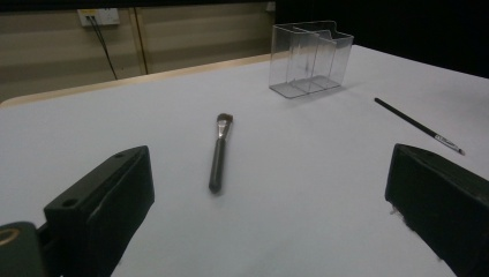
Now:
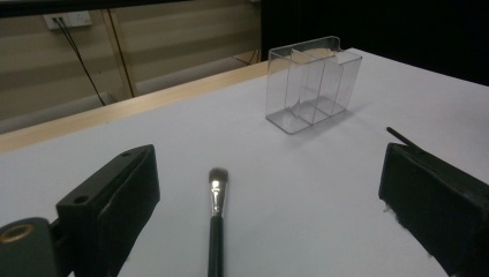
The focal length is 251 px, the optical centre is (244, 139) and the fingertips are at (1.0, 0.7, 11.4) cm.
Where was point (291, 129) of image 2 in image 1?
[289, 95]
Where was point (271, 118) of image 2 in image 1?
[273, 87]
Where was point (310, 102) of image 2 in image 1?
[309, 79]
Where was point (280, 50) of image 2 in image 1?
[283, 26]
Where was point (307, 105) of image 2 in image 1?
[305, 81]
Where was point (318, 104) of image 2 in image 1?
[316, 80]
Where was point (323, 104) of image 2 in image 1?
[320, 80]
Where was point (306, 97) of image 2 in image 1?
[305, 76]
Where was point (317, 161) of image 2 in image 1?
[310, 117]
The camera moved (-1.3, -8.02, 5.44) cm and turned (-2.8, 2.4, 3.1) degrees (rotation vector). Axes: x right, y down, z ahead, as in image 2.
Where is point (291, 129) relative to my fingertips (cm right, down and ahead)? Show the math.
Match in image 1: (289, 95)
Lens distortion: small
With the camera's turn undone = (289, 95) rotated by (2.8, -2.4, -3.1) degrees = (276, 80)
Shift in y = 80 - 129 = -49 px
Pixels from centre = 80 - 139 = -59 px
Depth = (focal length × move down - pixels from centre × move ahead) / shift = (251 × (-8.02) - (-59) × 5.44) / (-49) = (-2013.02 - (-320.96)) / (-49) = -1692.06 / (-49) = 34.5 cm
Right of the camera = (x - centre x) × depth / focal length = (291 - 244) × 34.5 / 251 = 6.5 cm
Down from the camera = (y - centre y) × depth / focal length = (129 - 139) × 34.5 / 251 = -1.4 cm
From the fingertips = (right, down, depth) - fingertips = (6.5, -1.4, 34.5) - (1.0, 0.7, 11.4) = (5.5, -2.1, 23.1) cm
Between the fingers? no
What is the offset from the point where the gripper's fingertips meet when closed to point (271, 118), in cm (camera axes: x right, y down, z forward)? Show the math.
Match in image 1: (273, 87)
Lens distortion: small
With the camera's turn undone = (273, 87) rotated by (2.8, -2.4, -3.1) degrees = (259, 73)
Shift in y = 73 - 118 = -45 px
Pixels from centre = 73 - 139 = -66 px
Depth = (focal length × move down - pixels from centre × move ahead) / shift = (251 × (-8.02) - (-66) × 5.44) / (-45) = (-2013.02 - (-359.04)) / (-45) = -1653.98 / (-45) = 36.8 cm
Right of the camera = (x - centre x) × depth / focal length = (271 - 244) × 36.8 / 251 = 4.0 cm
Down from the camera = (y - centre y) × depth / focal length = (118 - 139) × 36.8 / 251 = -3.1 cm
From the fingertips = (right, down, depth) - fingertips = (4.0, -3.1, 36.8) - (1.0, 0.7, 11.4) = (3.0, -3.8, 25.4) cm
Between the fingers? no
